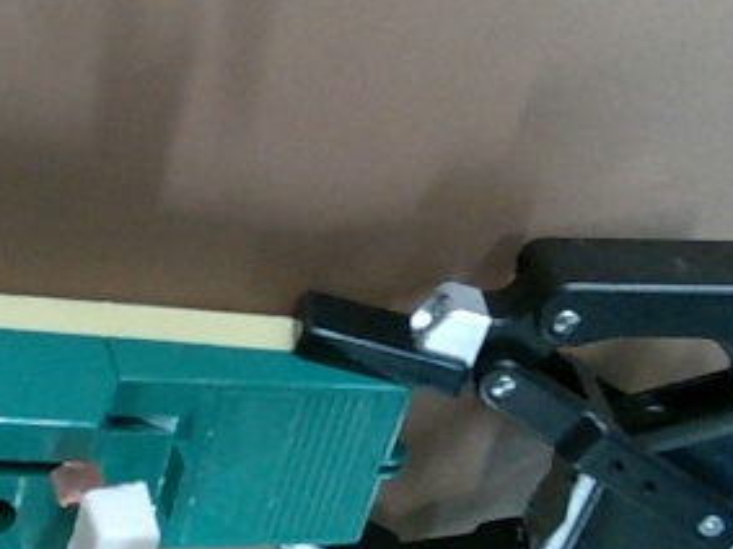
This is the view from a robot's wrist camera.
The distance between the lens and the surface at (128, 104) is 19 centimeters.
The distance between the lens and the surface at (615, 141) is 25 centimeters.
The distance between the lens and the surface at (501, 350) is 22 centimeters.
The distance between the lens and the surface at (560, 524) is 23 centimeters.
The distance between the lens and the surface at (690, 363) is 29 centimeters.
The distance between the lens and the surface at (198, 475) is 20 centimeters.
